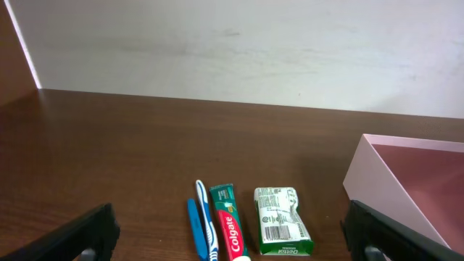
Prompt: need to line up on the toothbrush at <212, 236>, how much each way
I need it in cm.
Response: 2.3 cm to the left; 15.0 cm down.

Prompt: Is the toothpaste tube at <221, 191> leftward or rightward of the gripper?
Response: Left.

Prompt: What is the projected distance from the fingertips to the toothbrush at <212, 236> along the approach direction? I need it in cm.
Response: 11.3 cm.

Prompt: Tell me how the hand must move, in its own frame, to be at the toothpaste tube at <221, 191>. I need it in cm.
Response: 1.6 cm to the left; 14.8 cm down; 18.6 cm forward.

